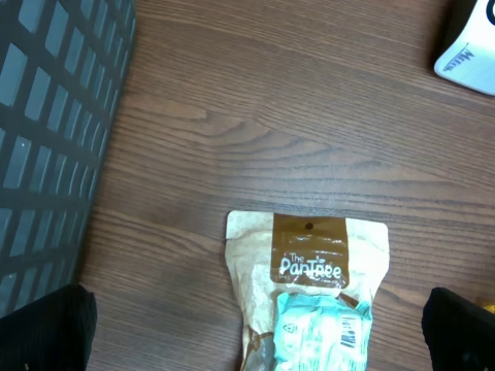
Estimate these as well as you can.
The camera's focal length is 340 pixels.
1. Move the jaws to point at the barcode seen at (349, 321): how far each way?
79 millimetres to the right, then 146 millimetres down.
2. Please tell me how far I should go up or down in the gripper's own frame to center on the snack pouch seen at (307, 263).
119 millimetres down.
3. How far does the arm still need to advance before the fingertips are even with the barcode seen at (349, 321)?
125 millimetres.
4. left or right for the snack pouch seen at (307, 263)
Right.
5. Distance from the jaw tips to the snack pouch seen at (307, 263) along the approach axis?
165 millimetres.
